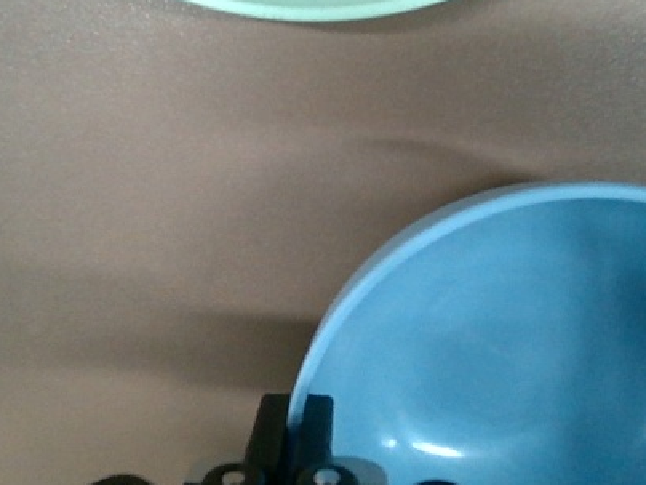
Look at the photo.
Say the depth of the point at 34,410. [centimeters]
21.7 cm
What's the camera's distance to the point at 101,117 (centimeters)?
18.1 cm
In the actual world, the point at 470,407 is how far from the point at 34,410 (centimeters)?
14.8 cm
